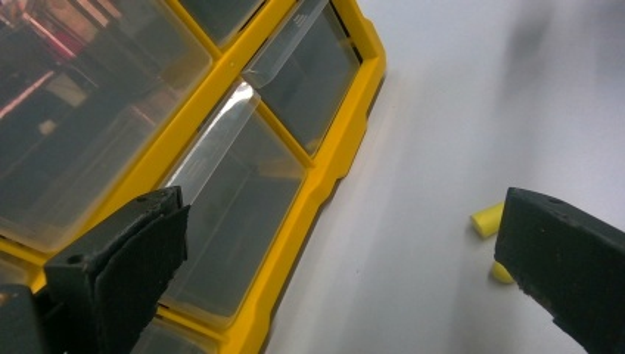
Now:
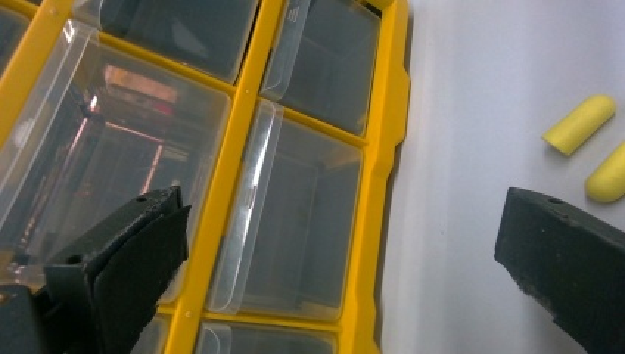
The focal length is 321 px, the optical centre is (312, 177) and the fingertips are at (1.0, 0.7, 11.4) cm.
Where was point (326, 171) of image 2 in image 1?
[258, 177]
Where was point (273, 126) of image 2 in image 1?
[245, 109]
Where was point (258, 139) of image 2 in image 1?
[225, 115]
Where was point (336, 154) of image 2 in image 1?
[277, 164]
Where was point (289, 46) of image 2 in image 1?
[286, 45]
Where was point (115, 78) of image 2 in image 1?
out of view
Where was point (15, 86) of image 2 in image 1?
out of view
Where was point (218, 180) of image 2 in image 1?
[163, 142]
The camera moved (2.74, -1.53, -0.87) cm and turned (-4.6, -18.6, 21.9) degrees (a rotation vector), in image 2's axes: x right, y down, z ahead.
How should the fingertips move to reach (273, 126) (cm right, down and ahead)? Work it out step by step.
Same point in image 1: (245, 109)
Lens distortion: small
Corrected for the turn = (245, 109) rotated by (4.6, 18.6, -21.9) degrees = (322, 94)
Shift in x = 322 - 273 = 49 px
Pixels from centre = 322 - 312 = 10 px
Depth = (focal length * move right - pixels from centre * move ahead) / shift = (321 * 2.74 - 10 * (-0.87)) / 49 = (879.54 - (-8.7)) / 49 = 888.24 / 49 = 18.1 cm
Right of the camera = (x - centre x) * depth / focal length = (273 - 312) * 18.1 / 321 = -2.2 cm
Down from the camera = (y - centre y) * depth / focal length = (126 - 177) * 18.1 / 321 = -2.9 cm
Offset = (right, down, depth) - fingertips = (-2.2, -2.9, 18.1) - (1.0, 0.7, 11.4) = (-3.2, -3.6, 6.7) cm
Would closing now pinch that exact spot? no
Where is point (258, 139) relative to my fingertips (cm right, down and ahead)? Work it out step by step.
Same point in image 1: (225, 115)
Lens distortion: small
Corrected for the turn = (225, 115) rotated by (4.6, 18.6, -21.9) degrees = (307, 108)
Shift in x = 307 - 258 = 49 px
Pixels from centre = 307 - 312 = -5 px
Depth = (focal length * move right - pixels from centre * move ahead) / shift = (321 * 2.74 - (-5) * (-0.87)) / 49 = (879.54 - 4.35) / 49 = 875.19 / 49 = 17.9 cm
Right of the camera = (x - centre x) * depth / focal length = (258 - 312) * 17.9 / 321 = -3.0 cm
Down from the camera = (y - centre y) * depth / focal length = (139 - 177) * 17.9 / 321 = -2.1 cm
Offset = (right, down, depth) - fingertips = (-3.0, -2.1, 17.9) - (1.0, 0.7, 11.4) = (-4.0, -2.8, 6.5) cm
Would closing now pinch that exact spot? no
